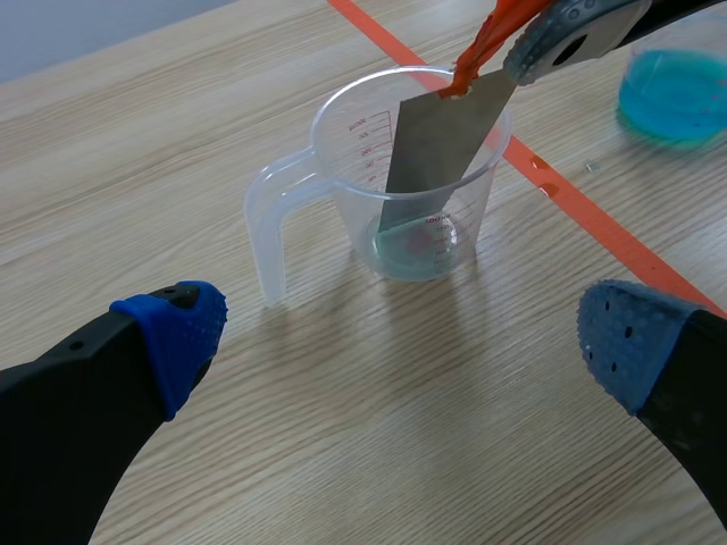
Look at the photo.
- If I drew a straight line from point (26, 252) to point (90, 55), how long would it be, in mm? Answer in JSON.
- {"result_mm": 263}
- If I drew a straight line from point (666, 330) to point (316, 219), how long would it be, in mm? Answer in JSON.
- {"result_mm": 251}
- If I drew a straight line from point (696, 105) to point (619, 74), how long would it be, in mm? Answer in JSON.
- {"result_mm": 90}
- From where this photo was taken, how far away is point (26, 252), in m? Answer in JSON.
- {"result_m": 0.320}
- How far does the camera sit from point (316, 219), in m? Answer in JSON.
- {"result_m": 0.304}
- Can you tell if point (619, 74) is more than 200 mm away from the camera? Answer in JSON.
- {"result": true}
